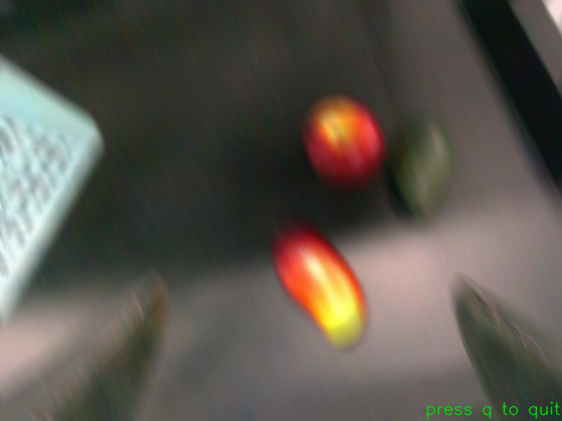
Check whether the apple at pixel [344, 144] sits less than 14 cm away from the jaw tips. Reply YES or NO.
NO
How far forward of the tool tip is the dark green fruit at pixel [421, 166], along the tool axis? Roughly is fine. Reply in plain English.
Depth-wise, along the approach, the dark green fruit at pixel [421, 166] lies in front of the fingers by 24 cm.
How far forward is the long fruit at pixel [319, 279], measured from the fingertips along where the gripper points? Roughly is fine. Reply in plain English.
In the pointing direction, the distance still to close between the jaws and the long fruit at pixel [319, 279] is 18 cm.
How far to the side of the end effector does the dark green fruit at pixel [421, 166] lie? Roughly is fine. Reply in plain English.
The left-right offset of the dark green fruit at pixel [421, 166] with respect to the end effector is 13 cm right.
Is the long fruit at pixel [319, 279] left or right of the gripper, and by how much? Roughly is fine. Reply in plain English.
The horizontal offset in the image from the tool tip to the long fruit at pixel [319, 279] is 3 cm right.
